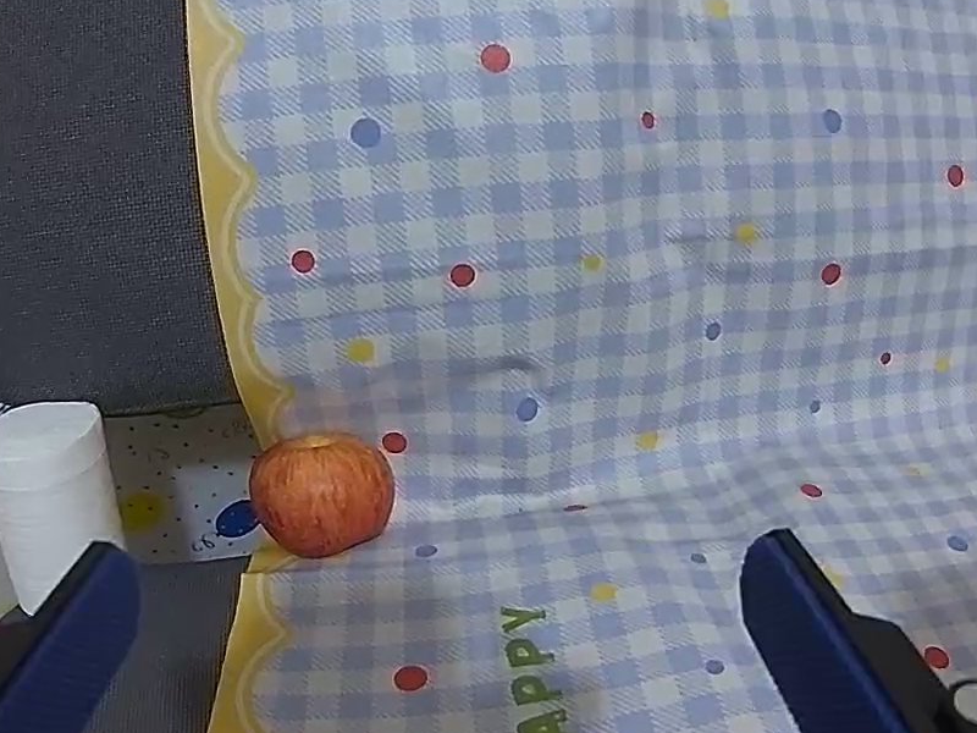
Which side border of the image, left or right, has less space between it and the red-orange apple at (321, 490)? Left.
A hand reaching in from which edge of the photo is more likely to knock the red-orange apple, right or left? Left.
